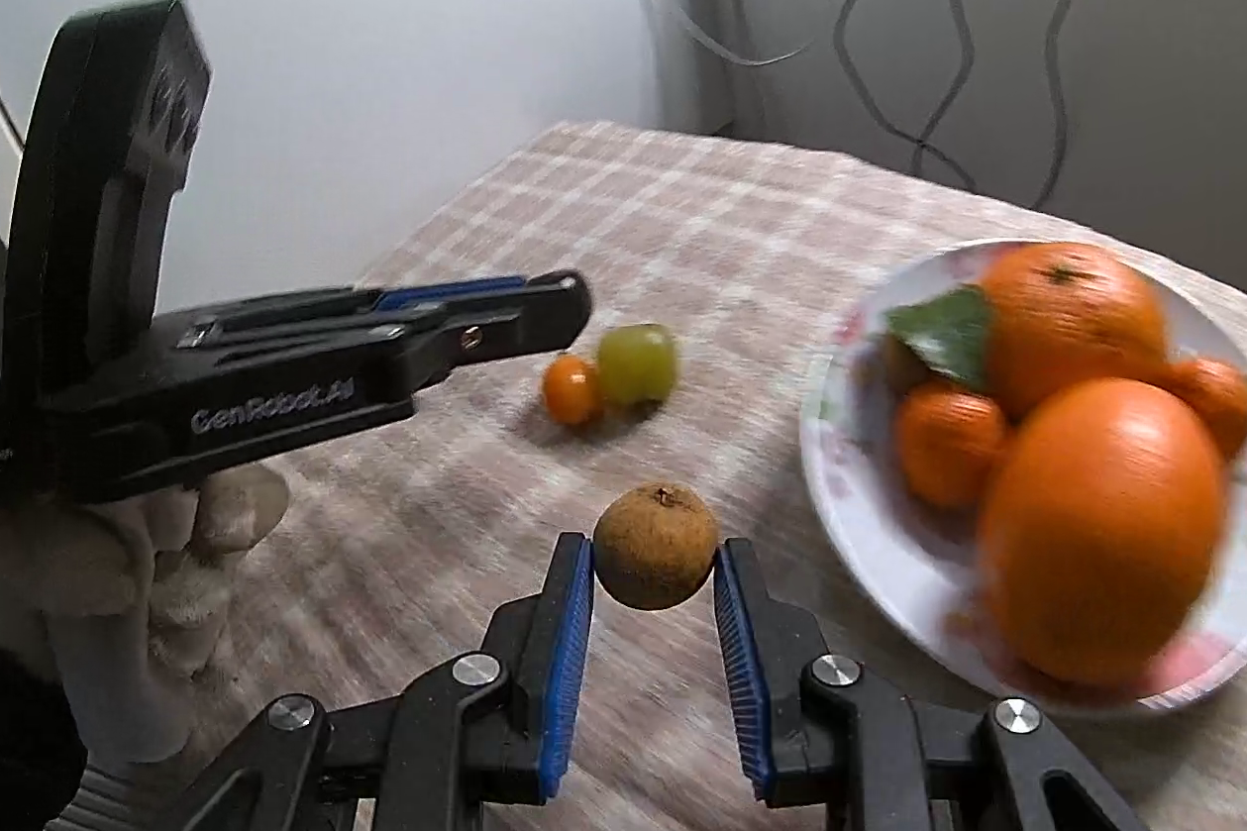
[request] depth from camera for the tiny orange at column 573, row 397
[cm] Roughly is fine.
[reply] 23 centimeters
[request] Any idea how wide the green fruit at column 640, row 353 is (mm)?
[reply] 30 millimeters
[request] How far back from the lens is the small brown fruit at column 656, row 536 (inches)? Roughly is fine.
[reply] 4 inches
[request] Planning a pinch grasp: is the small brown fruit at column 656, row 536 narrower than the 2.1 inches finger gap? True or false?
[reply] true
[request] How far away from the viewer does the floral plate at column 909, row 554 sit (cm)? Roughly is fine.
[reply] 15 centimeters
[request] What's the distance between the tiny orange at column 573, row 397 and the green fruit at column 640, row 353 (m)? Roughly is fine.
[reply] 0.03 meters
